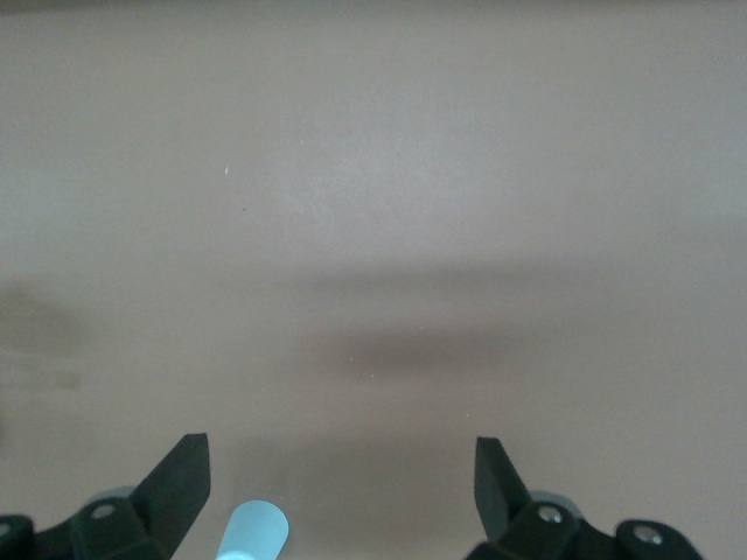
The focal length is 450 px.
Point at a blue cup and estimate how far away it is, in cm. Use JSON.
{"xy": [251, 534], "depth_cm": 51.3}
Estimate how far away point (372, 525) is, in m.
0.564
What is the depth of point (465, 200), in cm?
50.8
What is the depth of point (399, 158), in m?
0.505
